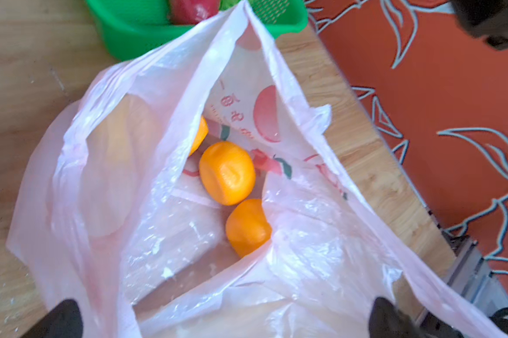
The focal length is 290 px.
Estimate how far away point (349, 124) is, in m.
0.610
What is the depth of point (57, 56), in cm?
38.6
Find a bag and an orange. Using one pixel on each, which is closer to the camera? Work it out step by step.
Bag: pixel (264, 327), depth ≈ 28.8 cm
Orange: pixel (226, 168), depth ≈ 35.1 cm
Depths: 28.8 < 35.1
Closer: bag
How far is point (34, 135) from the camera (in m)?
0.333
